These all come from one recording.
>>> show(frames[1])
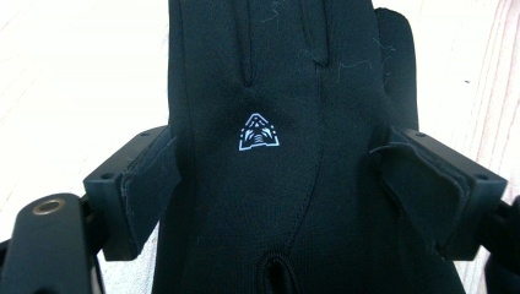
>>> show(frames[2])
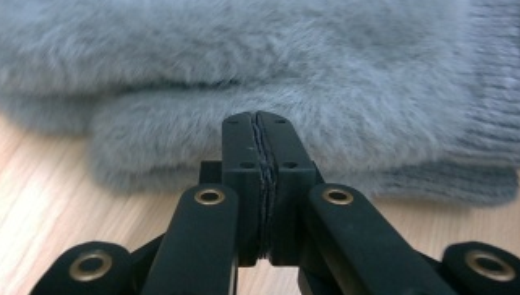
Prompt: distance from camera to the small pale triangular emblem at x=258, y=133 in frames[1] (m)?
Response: 0.105

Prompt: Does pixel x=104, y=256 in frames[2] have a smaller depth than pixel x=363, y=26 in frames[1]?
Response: yes

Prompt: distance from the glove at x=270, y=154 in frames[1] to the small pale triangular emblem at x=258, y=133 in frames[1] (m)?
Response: 0.010

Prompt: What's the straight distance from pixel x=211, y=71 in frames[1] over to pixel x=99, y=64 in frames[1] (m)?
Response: 0.057

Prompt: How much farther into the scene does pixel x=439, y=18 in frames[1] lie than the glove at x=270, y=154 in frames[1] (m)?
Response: 0.041

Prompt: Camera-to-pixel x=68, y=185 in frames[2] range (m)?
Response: 0.131

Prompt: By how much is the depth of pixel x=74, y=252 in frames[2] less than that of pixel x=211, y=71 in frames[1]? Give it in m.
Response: 0.053

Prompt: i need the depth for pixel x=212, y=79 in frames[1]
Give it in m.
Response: 0.111

